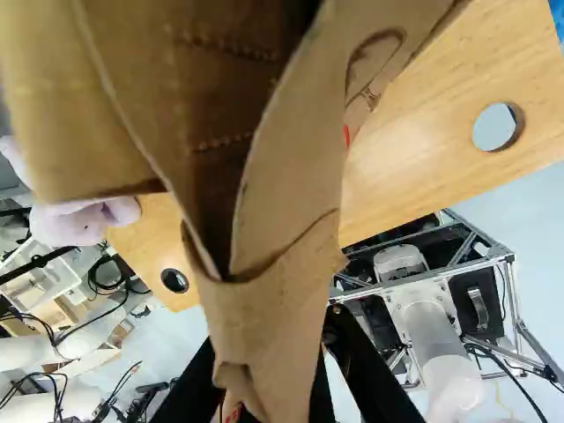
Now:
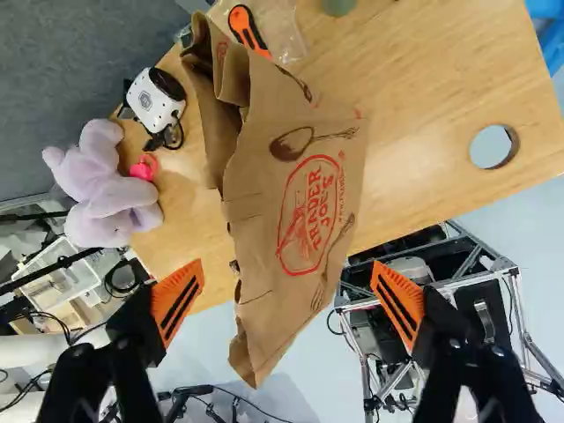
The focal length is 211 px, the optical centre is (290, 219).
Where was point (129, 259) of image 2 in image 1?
[111, 255]
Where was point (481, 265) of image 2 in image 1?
[476, 252]
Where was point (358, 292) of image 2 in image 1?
[351, 282]
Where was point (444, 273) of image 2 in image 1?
[438, 261]
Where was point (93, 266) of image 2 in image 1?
[71, 264]
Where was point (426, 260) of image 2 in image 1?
[419, 248]
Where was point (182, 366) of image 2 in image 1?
[179, 357]
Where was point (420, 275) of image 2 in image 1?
[414, 263]
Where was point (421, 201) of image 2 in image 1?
[419, 187]
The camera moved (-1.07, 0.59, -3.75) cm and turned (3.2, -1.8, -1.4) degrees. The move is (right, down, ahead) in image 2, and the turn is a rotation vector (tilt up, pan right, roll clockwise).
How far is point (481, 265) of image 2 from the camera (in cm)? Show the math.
Same point in image 1: (476, 252)
Lens distortion: small
With the camera's turn undone = (476, 252) rotated by (-3.2, 1.8, 1.4) degrees = (489, 270)
Shift in x = 489 - 481 = 8 px, too small to triangulate
Estimated depth ≈ 68.4 cm
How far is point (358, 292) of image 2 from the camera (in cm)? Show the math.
Same point in image 1: (351, 282)
Lens distortion: small
With the camera's turn undone = (351, 282) rotated by (-3.2, 1.8, 1.4) degrees = (358, 297)
Shift in y = 297 - 292 = 5 px, too small to triangulate
Estimated depth ≈ 77.3 cm
